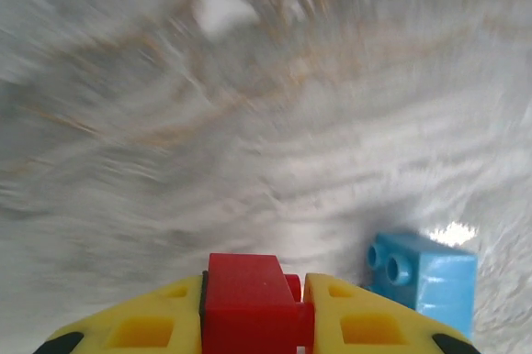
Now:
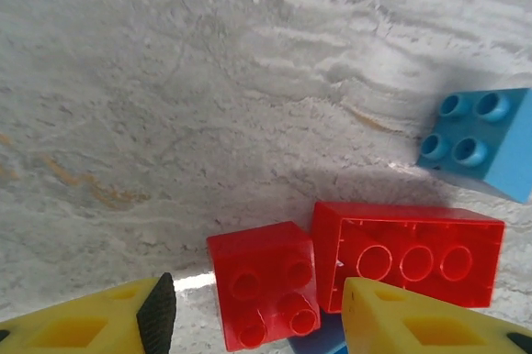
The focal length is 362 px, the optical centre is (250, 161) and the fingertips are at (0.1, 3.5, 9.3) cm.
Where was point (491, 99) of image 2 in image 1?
[393, 264]
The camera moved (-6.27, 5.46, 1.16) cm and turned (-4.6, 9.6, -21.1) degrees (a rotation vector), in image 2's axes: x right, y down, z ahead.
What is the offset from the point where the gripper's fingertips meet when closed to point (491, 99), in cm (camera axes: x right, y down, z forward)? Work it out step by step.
Match in image 1: (393, 264)
Lens distortion: small
With the camera's turn undone = (393, 264) rotated by (4.6, -9.6, 21.1) degrees = (288, 261)
Disparity in x = 288 - 491 = -203 px
Pixels from centre = 288 - 250 = 38 px
Depth = (focal length * move right - pixels from centre * move ahead) / disparity = (362 * (-6.27) - 38 * 1.16) / (-203) = (-2269.74 - 44.08) / (-203) = -2313.82 / (-203) = 11.4 cm
Right of the camera = (x - centre x) * depth / focal length = (491 - 250) * 11.4 / 362 = 7.6 cm
Down from the camera = (y - centre y) * depth / focal length = (99 - 161) * 11.4 / 362 = -2.0 cm
From the fingertips = (right, down, depth) - fingertips = (7.6, -2.0, 11.4) - (0.1, 3.5, 9.3) = (7.5, -5.5, 2.1) cm
Would closing now pinch that exact spot? no
